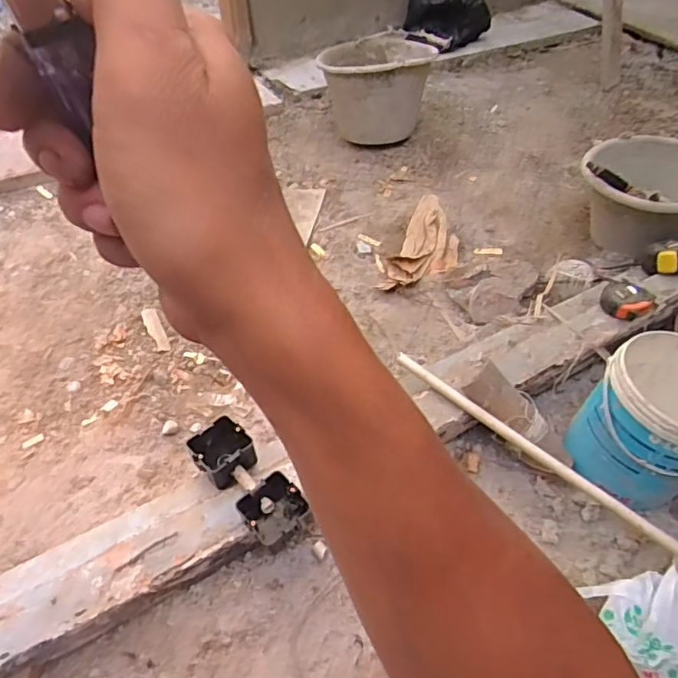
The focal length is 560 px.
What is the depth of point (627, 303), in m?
0.91
